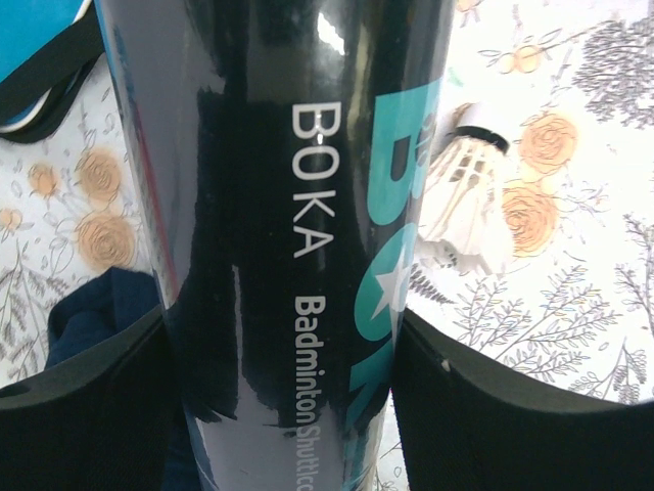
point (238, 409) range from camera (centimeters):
10.1
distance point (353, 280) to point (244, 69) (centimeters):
4.3
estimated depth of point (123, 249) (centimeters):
26.1
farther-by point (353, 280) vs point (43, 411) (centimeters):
2.7
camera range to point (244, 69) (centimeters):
6.1
